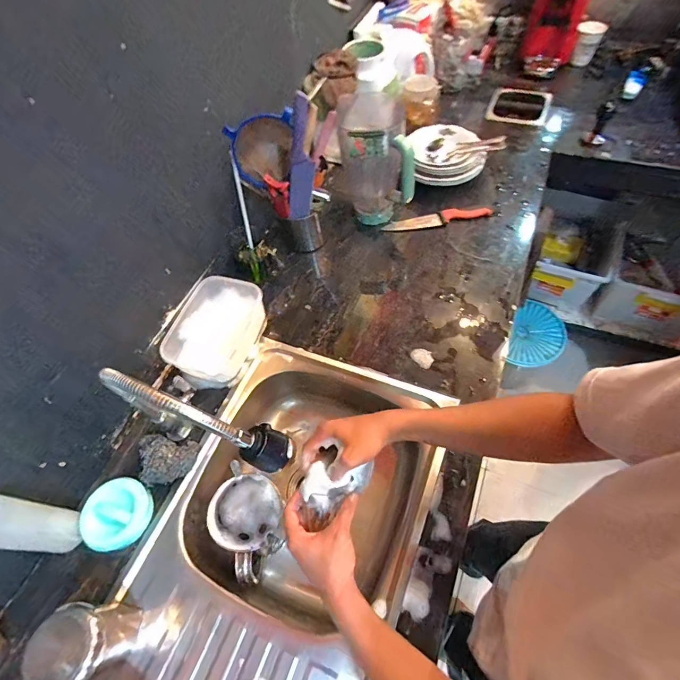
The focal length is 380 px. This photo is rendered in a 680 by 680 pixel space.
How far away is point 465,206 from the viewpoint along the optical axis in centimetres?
89.9

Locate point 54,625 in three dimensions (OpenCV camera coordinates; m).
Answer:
(-0.333, 0.333, 0.439)

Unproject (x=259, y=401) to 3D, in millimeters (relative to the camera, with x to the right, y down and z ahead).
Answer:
(-167, 127, 779)

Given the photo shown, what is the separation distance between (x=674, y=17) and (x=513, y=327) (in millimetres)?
1041

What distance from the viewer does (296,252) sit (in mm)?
919

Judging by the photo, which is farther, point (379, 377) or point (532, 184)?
point (532, 184)

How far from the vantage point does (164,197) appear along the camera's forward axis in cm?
64.4

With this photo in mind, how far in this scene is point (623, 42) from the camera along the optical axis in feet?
3.861

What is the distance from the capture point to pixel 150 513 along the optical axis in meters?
0.605

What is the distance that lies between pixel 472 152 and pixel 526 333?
75.6 centimetres

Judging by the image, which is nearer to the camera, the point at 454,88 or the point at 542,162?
the point at 542,162

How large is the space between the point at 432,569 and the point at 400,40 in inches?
47.92

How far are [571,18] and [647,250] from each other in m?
0.829

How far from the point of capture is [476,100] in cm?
119.1

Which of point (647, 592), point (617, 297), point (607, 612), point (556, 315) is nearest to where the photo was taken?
point (647, 592)

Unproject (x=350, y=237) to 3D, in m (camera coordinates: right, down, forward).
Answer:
(0.027, -0.251, 0.918)

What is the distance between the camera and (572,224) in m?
1.491

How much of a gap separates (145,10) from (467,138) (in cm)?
73.4

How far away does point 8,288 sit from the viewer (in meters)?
0.470

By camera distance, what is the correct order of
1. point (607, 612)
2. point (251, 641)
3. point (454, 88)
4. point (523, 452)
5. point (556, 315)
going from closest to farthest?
point (607, 612)
point (523, 452)
point (251, 641)
point (454, 88)
point (556, 315)

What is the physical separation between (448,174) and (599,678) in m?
0.921

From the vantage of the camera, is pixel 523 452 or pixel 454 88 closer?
pixel 523 452

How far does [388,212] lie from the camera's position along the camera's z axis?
2.993 ft
